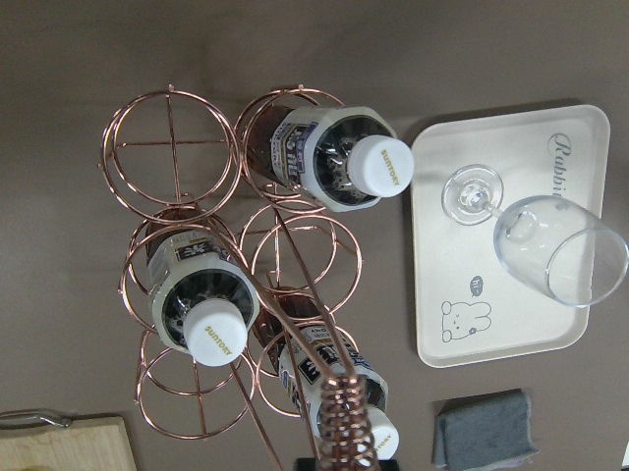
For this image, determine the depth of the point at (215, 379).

I'd estimate 55.8 cm.

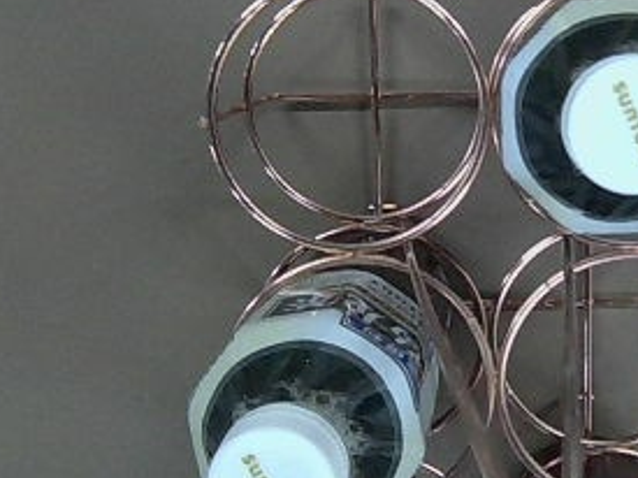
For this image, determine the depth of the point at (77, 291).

I'd estimate 47.6 cm.

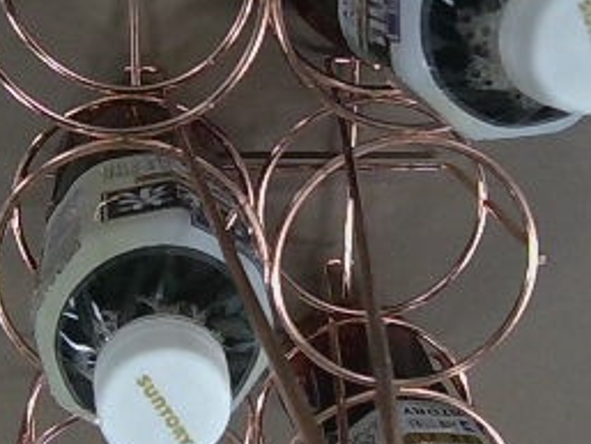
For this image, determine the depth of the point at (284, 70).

I'd estimate 43.1 cm.

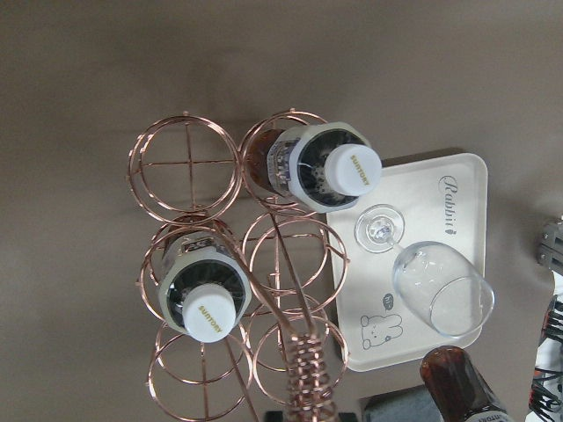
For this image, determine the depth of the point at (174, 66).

I'd estimate 44.3 cm.

